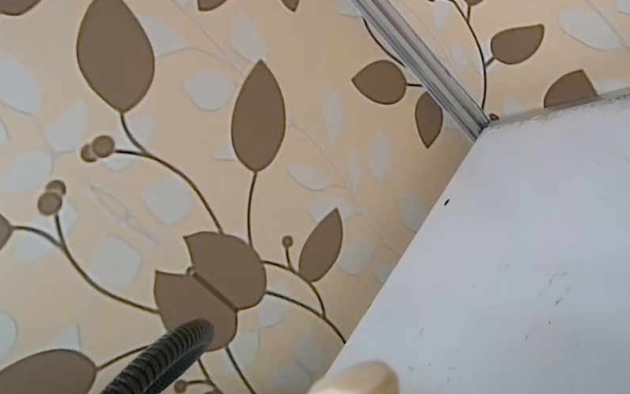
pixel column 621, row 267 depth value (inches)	17.9
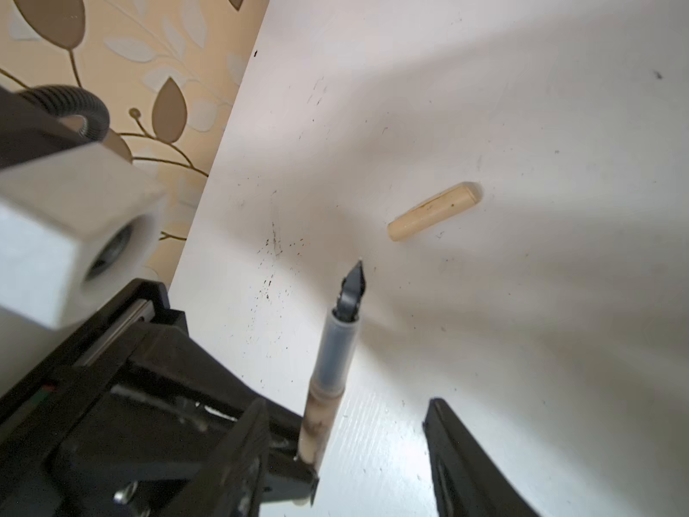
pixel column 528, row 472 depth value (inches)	5.0
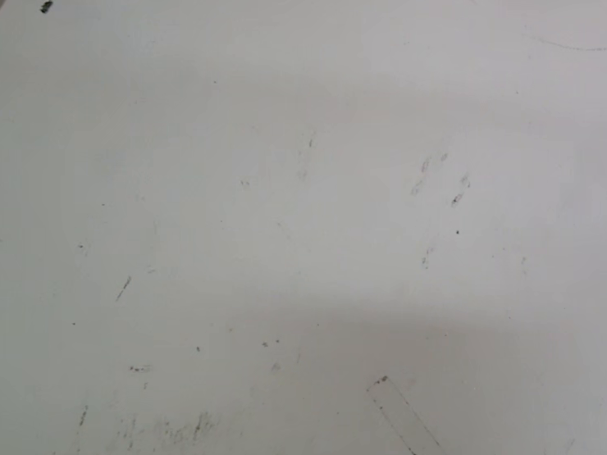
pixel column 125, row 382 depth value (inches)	12.1
